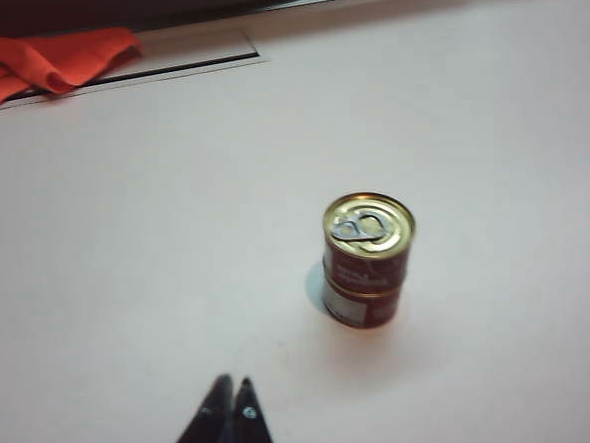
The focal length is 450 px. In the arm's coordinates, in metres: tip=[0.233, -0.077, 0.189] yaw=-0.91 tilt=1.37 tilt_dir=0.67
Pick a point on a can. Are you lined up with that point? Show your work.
Can: at (368, 227)
Spot straight below the gripper: below the picture
Error right in the picture ≈ 0.054 m
Error up in the picture ≈ 0.148 m
Picture right, in the arm's axes = (cos(yaw), sin(yaw)) = (cos(-0.91), sin(-0.91)) = (0.614, -0.790)
Picture up, in the arm's axes = (-sin(yaw), cos(yaw)) = (0.790, 0.614)
Move = error right · picture right + error up · picture up = 0.054 · (0.614, -0.790) + 0.148 · (0.790, 0.614) = (0.150, 0.048) m
Goal = tip + move = (0.233, -0.077) + (0.150, 0.048) = (0.383, -0.029) m
Distance to move = √(0.150² + 0.048²) = 0.157 m
Lined up (within 0.02 m)? 0.157 ≥ 0.02, so no
